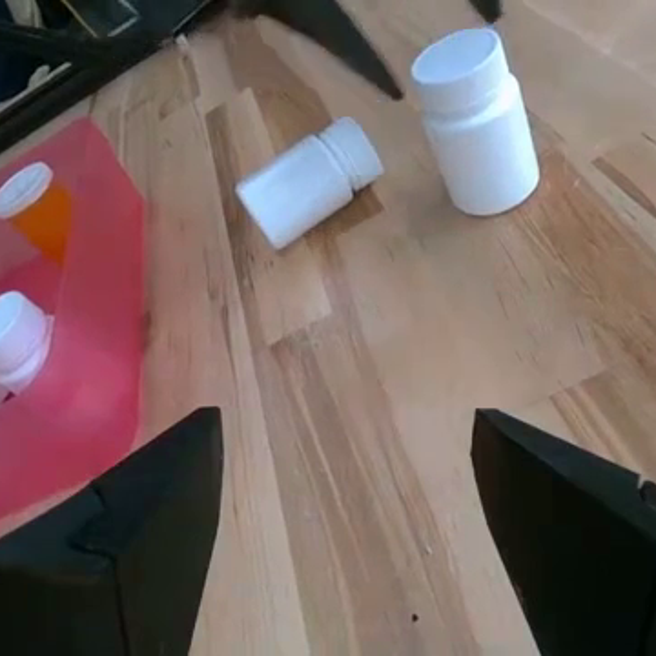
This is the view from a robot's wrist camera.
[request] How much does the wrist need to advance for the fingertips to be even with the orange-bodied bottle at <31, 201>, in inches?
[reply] 10.8 in
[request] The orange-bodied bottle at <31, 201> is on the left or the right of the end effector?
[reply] Left
